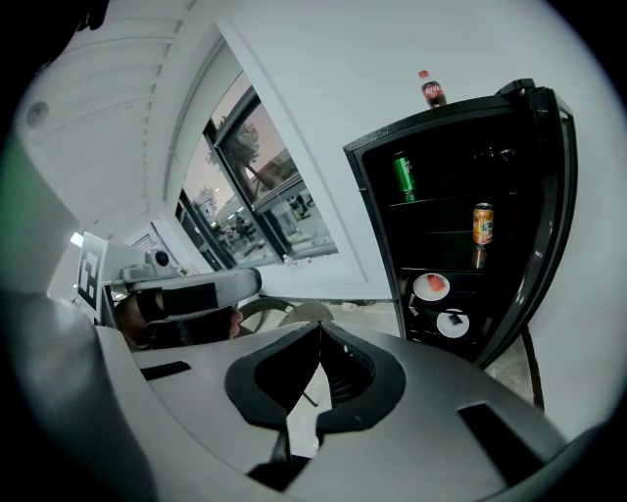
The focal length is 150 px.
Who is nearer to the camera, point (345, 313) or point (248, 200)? Point (345, 313)
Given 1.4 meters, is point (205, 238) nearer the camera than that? No
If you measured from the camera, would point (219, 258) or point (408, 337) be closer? Point (408, 337)
